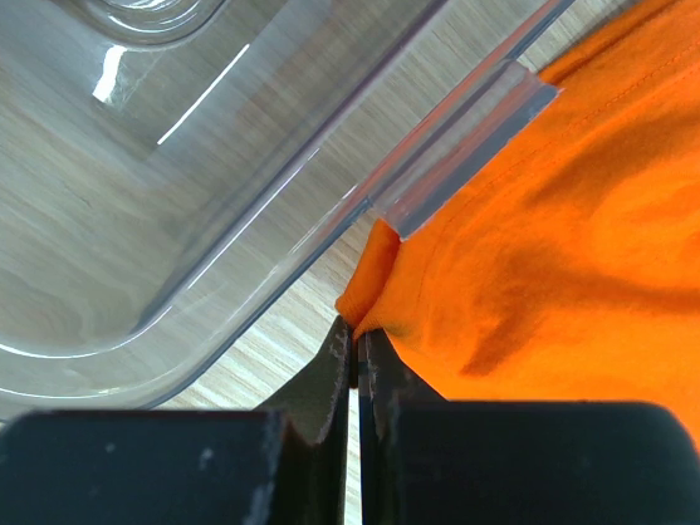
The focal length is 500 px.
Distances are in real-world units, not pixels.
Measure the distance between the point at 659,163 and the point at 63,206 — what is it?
0.207 meters

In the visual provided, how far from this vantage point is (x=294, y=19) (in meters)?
0.160

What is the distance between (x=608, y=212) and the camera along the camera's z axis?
16.7 cm

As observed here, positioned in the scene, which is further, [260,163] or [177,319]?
[177,319]

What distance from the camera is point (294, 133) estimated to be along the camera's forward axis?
173 mm

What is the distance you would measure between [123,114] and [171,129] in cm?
1.6

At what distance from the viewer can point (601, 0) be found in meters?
0.162

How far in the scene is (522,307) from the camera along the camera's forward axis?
6.96 inches

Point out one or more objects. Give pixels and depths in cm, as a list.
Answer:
- orange cloth [569, 219]: 17.0 cm

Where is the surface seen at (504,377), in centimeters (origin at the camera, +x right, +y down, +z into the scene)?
(5.8, 4.3, 18.1)

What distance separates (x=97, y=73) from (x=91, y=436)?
0.162 meters

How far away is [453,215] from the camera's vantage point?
17.4 centimetres

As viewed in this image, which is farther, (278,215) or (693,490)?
(278,215)

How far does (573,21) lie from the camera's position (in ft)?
0.539

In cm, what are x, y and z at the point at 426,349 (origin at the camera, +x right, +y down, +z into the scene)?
(2.9, 3.3, 18.2)

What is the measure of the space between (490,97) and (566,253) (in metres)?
0.115

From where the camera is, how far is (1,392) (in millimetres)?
204

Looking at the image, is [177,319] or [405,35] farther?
[177,319]
